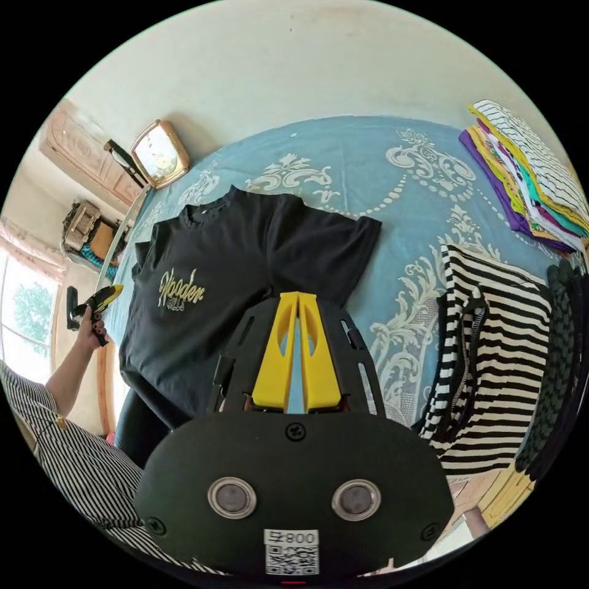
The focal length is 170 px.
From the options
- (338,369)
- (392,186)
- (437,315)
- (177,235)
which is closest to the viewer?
(338,369)

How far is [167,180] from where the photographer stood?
71.4 centimetres

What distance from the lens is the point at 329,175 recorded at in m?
0.34

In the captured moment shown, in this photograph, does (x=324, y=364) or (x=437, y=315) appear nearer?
(x=324, y=364)

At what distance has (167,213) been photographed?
59.5cm

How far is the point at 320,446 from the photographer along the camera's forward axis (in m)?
0.04

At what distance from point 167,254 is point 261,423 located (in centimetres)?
62.8

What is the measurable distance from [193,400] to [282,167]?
0.62m

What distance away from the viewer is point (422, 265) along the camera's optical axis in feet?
0.74

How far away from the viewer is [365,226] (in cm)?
25.8

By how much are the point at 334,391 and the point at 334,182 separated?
0.41 metres

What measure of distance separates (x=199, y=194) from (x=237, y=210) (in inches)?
12.19

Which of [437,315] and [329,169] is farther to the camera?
[329,169]

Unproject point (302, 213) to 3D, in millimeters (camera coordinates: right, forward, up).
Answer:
(13, 322, 177)

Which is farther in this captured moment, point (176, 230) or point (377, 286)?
point (176, 230)

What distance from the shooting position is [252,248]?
1.110 ft

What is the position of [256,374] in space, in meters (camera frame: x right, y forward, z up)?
(-0.017, 0.068, -0.031)

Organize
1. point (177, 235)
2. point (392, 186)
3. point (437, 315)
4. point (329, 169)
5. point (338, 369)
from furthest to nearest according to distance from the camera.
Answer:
point (177, 235) > point (329, 169) > point (392, 186) > point (437, 315) > point (338, 369)

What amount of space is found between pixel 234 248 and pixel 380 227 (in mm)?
300

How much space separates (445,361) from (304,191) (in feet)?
1.38

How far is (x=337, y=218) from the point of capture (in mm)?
293

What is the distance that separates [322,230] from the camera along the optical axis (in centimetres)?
29.1

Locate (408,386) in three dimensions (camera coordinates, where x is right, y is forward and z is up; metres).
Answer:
(0.156, 0.191, -0.119)
